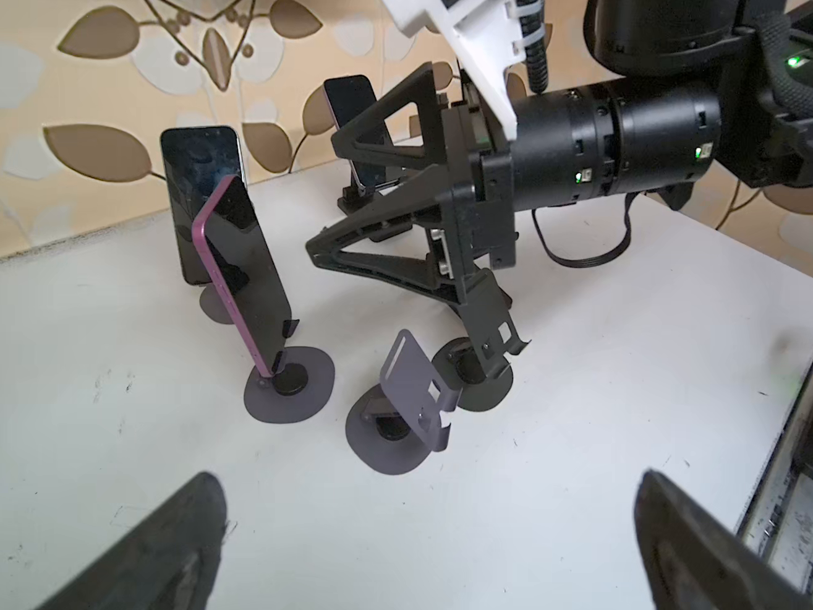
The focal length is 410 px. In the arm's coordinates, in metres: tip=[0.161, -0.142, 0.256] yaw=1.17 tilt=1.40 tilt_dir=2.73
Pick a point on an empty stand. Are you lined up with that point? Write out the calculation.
Empty stand: at (409, 388)
Where the gripper would land if it went straight down: below the picture
Gap right in the picture ≈ 0.000 m
Gap up in the picture ≈ 0.162 m
Picture right, in the arm's axes = (cos(yaw), sin(yaw)) = (cos(1.17), sin(1.17)) = (0.390, 0.921)
Picture up, in the arm's axes = (-sin(yaw), cos(yaw)) = (-0.921, 0.390)
Move = gap right × picture right + gap up × picture up = 0.000 × (0.390, 0.921) + 0.162 × (-0.921, 0.390) = (-0.149, 0.063) m
New position = tip + move = (0.161, -0.142) + (-0.149, 0.063) = (0.012, -0.079) m
Length of the move = √((-0.149)² + 0.063²) = 0.162 m
Lined up (within 0.02 m)? 0.162 ≥ 0.02, so no
